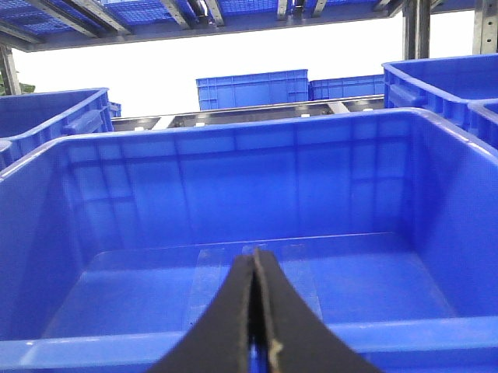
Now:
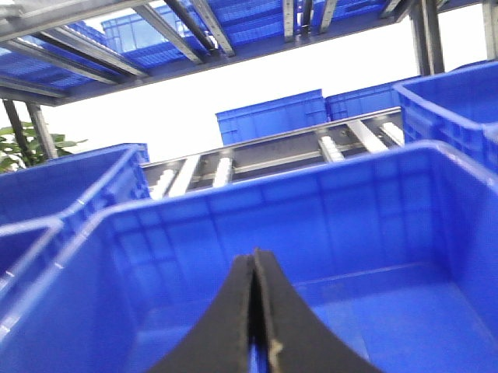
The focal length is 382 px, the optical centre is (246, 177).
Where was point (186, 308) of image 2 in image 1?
[139, 254]
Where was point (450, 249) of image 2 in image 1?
[416, 219]
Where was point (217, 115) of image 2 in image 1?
[198, 81]
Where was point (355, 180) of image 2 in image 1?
[332, 137]
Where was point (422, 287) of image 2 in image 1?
[383, 254]
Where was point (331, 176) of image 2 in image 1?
[308, 131]
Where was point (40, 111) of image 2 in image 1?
[11, 55]
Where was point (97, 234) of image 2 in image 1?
[49, 159]
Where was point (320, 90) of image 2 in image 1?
[306, 70]
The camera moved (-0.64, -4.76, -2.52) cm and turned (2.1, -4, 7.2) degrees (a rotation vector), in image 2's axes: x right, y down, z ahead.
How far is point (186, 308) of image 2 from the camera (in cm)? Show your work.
In image 1: (139, 254)
Lens distortion: small
Without the rotation = (139, 254) rotated by (-2.1, 4, -7.2) degrees = (178, 278)
Shift in y = 278 - 308 = -30 px
Pixels from centre = 278 - 177 = 101 px
Depth = (focal length * move down - pixels from centre * move ahead) / shift = (382 * (-4.76) - 101 * (-2.52)) / (-30) = (-1818.32 - (-254.52)) / (-30) = -1563.8 / (-30) = 52.1 cm
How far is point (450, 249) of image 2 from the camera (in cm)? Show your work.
In image 1: (416, 219)
Lens distortion: small
Without the rotation = (416, 219) rotated by (-2.1, 4, -7.2) degrees = (455, 211)
Shift in y = 211 - 249 = -38 px
Pixels from centre = 211 - 177 = 34 px
Depth = (focal length * move down - pixels from centre * move ahead) / shift = (382 * (-4.76) - 34 * (-2.52)) / (-38) = (-1818.32 - (-85.68)) / (-38) = -1732.64 / (-38) = 45.6 cm
